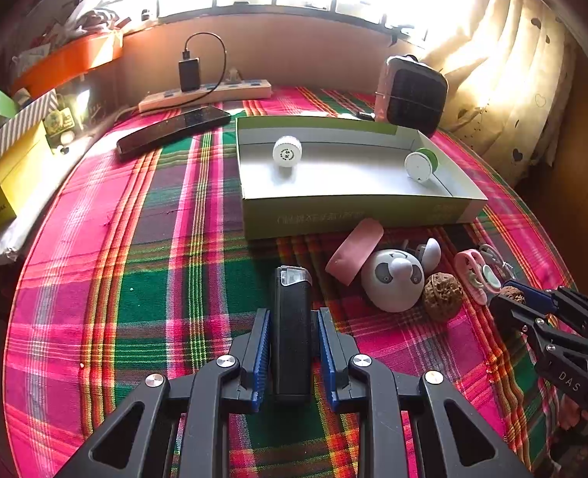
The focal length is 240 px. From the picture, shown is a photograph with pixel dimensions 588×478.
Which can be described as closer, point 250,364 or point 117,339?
point 250,364

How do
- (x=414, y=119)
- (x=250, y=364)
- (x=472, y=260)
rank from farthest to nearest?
(x=414, y=119), (x=472, y=260), (x=250, y=364)

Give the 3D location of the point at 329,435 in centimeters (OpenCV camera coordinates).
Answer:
(1.8, 9.7, 8.8)

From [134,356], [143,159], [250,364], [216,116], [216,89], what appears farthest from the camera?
[216,89]

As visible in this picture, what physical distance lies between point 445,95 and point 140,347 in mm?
476

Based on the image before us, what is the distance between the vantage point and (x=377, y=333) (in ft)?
0.416

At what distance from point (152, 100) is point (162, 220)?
33.6 cm

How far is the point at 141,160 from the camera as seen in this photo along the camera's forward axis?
0.742 ft

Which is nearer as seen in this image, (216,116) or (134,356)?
(134,356)

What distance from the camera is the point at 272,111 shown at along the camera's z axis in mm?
340

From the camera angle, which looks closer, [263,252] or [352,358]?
[352,358]

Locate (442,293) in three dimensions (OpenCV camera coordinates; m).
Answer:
(0.091, 0.032, 0.123)

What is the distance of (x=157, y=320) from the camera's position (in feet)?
0.387

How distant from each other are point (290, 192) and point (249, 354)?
14.6cm

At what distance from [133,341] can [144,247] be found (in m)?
0.071

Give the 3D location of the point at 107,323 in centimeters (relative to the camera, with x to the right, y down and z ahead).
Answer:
(-11.9, 5.1, 11.0)

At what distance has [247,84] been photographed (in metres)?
0.385

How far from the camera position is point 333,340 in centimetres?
8.7

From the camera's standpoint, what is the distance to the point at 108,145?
259mm

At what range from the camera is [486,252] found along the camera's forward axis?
0.171m

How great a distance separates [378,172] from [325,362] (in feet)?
0.711

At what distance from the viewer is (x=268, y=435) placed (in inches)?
3.38

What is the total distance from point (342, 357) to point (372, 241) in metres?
0.085
